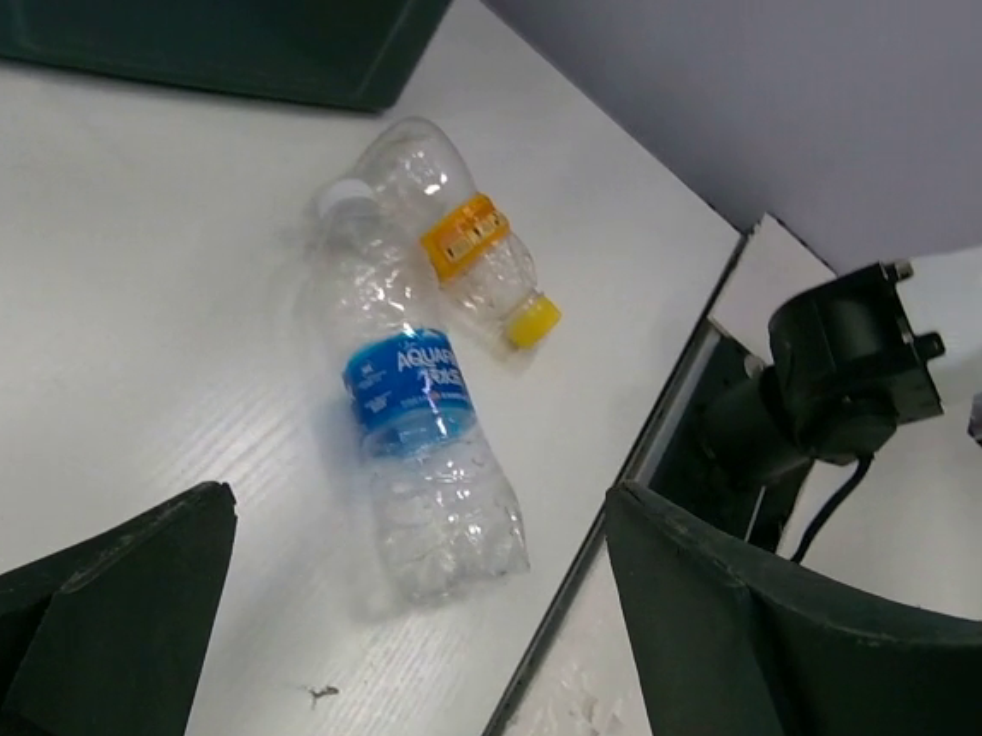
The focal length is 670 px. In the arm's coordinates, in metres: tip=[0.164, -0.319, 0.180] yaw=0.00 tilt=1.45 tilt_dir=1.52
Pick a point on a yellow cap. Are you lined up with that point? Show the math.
Yellow cap: pixel (531, 326)
Where the gripper would land if it went straight down: (269, 650)
Gap right in the image ≈ 0.123 m
Gap up in the image ≈ 0.190 m
Image right, in the arm's axes = (cos(yaw), sin(yaw)) = (cos(0.00), sin(0.00)) = (1.000, 0.000)
Image up, in the arm's axes = (-sin(yaw), cos(yaw)) = (0.000, 1.000)
Move = gap right × image right + gap up × image up = 0.123 × (1.000, 0.000) + 0.190 × (0.000, 1.000) = (0.123, 0.190) m
Goal = tip + move = (0.164, -0.319) + (0.123, 0.190) = (0.287, -0.129) m
Distance to move = √(0.123² + 0.190²) = 0.226 m
Lined up (within 0.02 m)? 0.226 ≥ 0.02, so no
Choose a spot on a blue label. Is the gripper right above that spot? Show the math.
Blue label: pixel (404, 375)
Where the gripper would land if it went straight down: (269, 650)
Gap right in the image ≈ 0.035 m
Gap up in the image ≈ 0.113 m
Image right, in the arm's axes = (cos(yaw), sin(yaw)) = (cos(0.00), sin(0.00)) = (1.000, 0.000)
Image up, in the arm's axes = (-sin(yaw), cos(yaw)) = (0.000, 1.000)
Move = gap right × image right + gap up × image up = 0.035 × (1.000, 0.000) + 0.113 × (0.000, 1.000) = (0.035, 0.113) m
Goal = tip + move = (0.164, -0.319) + (0.035, 0.113) = (0.199, -0.206) m
Distance to move = √(0.035² + 0.113²) = 0.118 m
Lined up (within 0.02 m)? 0.118 ≥ 0.02, so no
